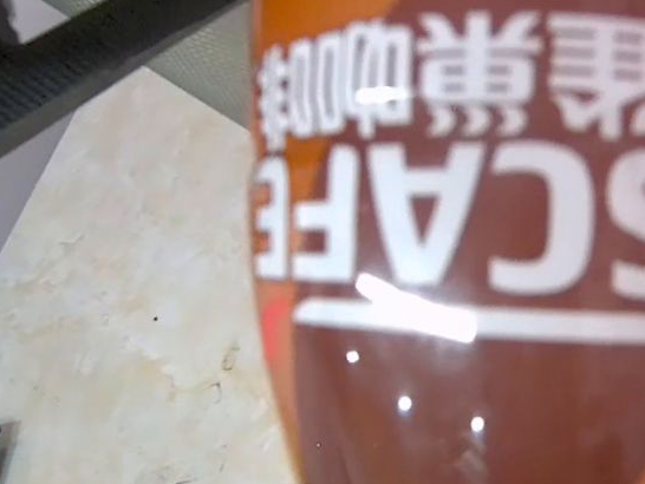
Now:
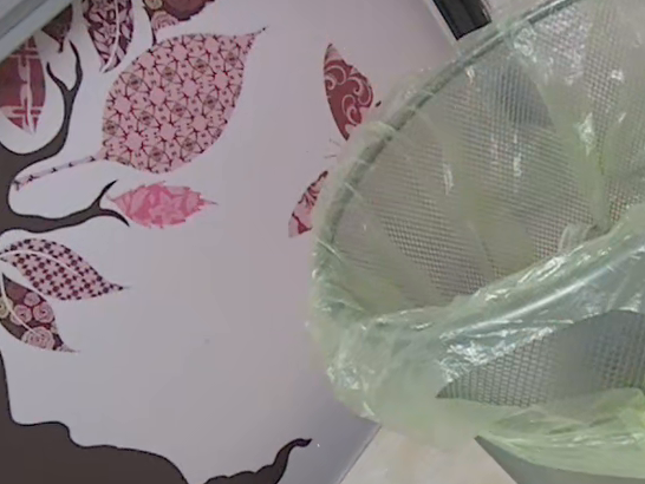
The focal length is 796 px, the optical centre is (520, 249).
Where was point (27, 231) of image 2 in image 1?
out of view
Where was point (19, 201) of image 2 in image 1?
out of view
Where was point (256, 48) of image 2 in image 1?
out of view
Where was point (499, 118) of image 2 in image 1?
out of view
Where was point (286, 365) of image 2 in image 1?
out of view
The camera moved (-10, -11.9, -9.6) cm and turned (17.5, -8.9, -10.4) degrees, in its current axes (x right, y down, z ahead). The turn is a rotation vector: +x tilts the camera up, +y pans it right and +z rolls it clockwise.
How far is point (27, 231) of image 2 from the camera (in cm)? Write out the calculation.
Match in image 1: out of view, so can't triangulate
Estimated depth ≈ 61.0 cm
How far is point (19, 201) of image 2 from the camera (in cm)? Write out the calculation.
Match in image 1: out of view, so can't triangulate
Estimated depth ≈ 60.5 cm
